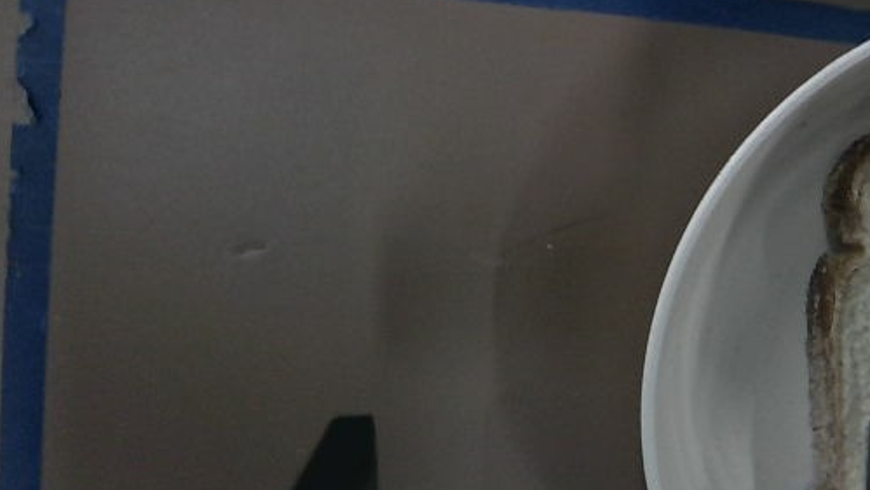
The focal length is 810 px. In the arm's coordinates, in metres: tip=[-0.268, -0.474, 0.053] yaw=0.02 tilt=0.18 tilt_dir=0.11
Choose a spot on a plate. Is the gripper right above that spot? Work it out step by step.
Plate: pixel (724, 393)
Going straight down, the gripper lands at: (560, 342)
Gap right in the image ≈ 0.043 m
Gap up in the image ≈ -0.015 m
Image right, in the arm's axes = (cos(yaw), sin(yaw)) = (cos(0.02), sin(0.02)) = (1.000, 0.020)
Image up, in the arm's axes = (-sin(yaw), cos(yaw)) = (-0.020, 1.000)
Move = gap right * image right + gap up * image up = 0.043 * (1.000, 0.020) + (-0.015) * (-0.020, 1.000) = (0.043, -0.014) m
Target = tip + move = (-0.268, -0.474) + (0.043, -0.014) = (-0.225, -0.488) m
Length of the move = sqrt(0.043^2 + (-0.014)^2) = 0.045 m
Lined up (within 0.02 m)? 0.045 >= 0.02, so no
